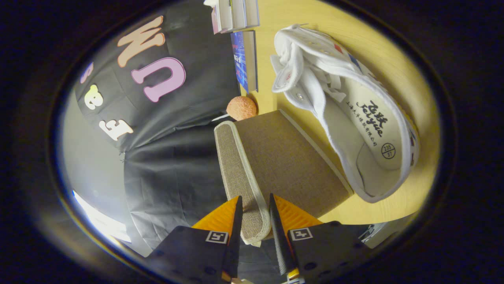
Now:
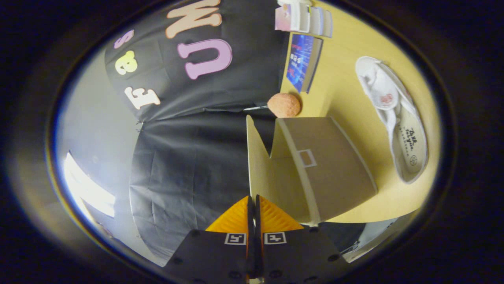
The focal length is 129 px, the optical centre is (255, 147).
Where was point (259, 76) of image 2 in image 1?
[216, 85]
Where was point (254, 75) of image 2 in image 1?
[211, 84]
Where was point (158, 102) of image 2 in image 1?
[131, 131]
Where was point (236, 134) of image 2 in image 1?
[208, 147]
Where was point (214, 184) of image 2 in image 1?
[199, 200]
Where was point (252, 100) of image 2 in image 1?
[218, 109]
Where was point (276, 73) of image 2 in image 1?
[233, 77]
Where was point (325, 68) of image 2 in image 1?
[263, 61]
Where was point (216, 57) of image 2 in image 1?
[170, 76]
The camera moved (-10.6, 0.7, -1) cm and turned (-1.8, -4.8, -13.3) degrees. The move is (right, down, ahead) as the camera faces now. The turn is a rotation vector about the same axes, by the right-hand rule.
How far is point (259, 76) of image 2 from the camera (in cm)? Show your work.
In image 1: (216, 85)
Lens distortion: too large to triangulate
Estimated depth ≈ 75.2 cm
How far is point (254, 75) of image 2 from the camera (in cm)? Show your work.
In image 1: (211, 84)
Lens distortion: too large to triangulate
Estimated depth ≈ 74.0 cm
